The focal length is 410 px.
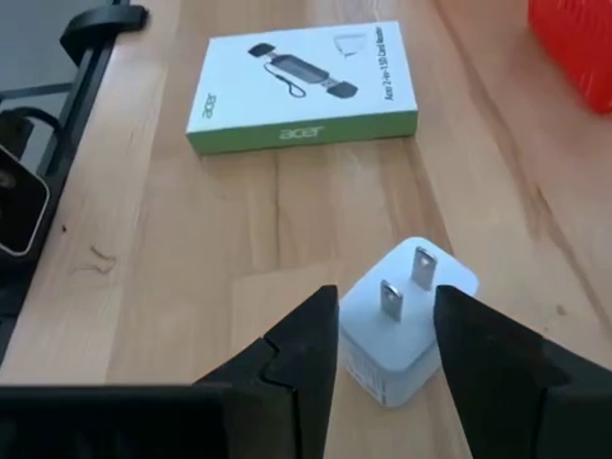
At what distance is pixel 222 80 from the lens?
22.7 cm

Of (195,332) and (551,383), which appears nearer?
(551,383)

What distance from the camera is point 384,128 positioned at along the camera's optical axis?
20.0cm

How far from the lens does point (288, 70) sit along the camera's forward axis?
223 millimetres

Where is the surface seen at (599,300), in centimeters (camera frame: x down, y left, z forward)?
(2.6, -10.8, 14.1)

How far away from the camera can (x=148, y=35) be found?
0.978 ft

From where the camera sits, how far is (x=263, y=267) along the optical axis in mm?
175

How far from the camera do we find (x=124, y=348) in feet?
0.542

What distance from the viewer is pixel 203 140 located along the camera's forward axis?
0.212 m

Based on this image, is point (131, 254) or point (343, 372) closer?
point (343, 372)

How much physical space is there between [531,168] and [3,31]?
2.703 m

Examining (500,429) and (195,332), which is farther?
(195,332)

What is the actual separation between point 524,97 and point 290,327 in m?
0.193

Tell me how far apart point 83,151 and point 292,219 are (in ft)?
0.434

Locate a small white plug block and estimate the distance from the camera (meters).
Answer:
(402, 320), 0.111 meters

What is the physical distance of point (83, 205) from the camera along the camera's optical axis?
213mm

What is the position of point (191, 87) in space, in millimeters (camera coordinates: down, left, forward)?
(-85, 68, 255)

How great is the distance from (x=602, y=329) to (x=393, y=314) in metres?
0.085
